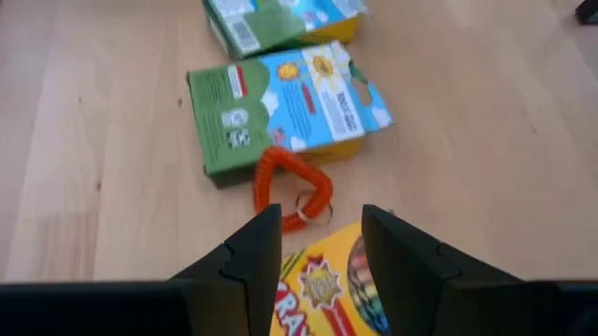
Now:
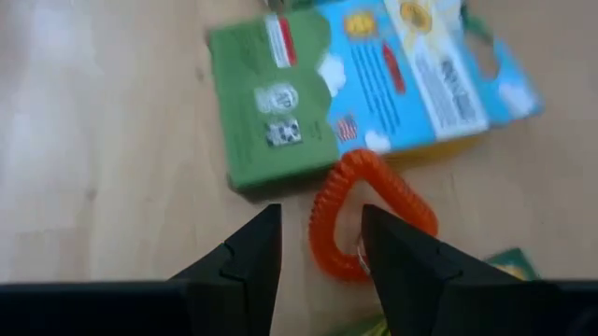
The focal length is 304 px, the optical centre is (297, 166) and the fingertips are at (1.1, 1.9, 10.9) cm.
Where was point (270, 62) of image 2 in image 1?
[230, 93]
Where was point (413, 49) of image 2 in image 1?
[320, 87]
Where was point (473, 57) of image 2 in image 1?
[356, 91]
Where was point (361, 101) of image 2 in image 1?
[287, 118]
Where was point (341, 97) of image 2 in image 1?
[275, 116]
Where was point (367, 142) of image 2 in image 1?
[291, 144]
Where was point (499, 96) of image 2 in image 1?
[372, 115]
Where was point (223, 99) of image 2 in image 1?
[199, 117]
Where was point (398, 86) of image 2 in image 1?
[311, 109]
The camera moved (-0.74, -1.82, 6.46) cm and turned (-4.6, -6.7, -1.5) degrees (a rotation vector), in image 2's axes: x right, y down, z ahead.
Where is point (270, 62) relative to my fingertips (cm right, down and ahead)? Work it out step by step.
Same point in image 1: (230, 93)
Lens distortion: small
Corrected for the turn = (230, 93) rotated by (4.6, 6.7, 1.5) degrees = (268, 67)
Shift in y = 67 - 62 = 5 px, too small to triangulate
Depth by eye ~ 12.1 cm
Right of the camera = (x - centre x) * depth / focal length = (270 - 297) * 12.1 / 304 = -1.1 cm
Down from the camera = (y - centre y) * depth / focal length = (62 - 166) * 12.1 / 304 = -4.1 cm
From the fingertips = (right, down, depth) - fingertips = (-1.1, -4.1, 12.1) - (1.1, 1.9, 10.9) = (-2.2, -6.0, 1.2) cm
If I closed now, would that point be between the fingertips? no
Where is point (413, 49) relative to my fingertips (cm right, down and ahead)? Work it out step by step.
Same point in image 1: (320, 87)
Lens distortion: small
Corrected for the turn = (320, 87) rotated by (4.6, 6.7, 1.5) degrees = (360, 60)
Shift in x = 360 - 413 = -53 px
Pixels from centre = 360 - 297 = 63 px
Depth = (focal length * move right - pixels from centre * move ahead) / shift = (304 * (-0.74) - 63 * 6.46) / (-53) = (-224.96 - 406.98) / (-53) = -631.94 / (-53) = 11.9 cm
Right of the camera = (x - centre x) * depth / focal length = (413 - 297) * 11.9 / 304 = 4.5 cm
Down from the camera = (y - centre y) * depth / focal length = (49 - 166) * 11.9 / 304 = -4.6 cm
From the fingertips = (right, down, depth) - fingertips = (4.5, -4.6, 11.9) - (1.1, 1.9, 10.9) = (3.4, -6.5, 1.0) cm
If I closed now, would that point be between the fingertips? no
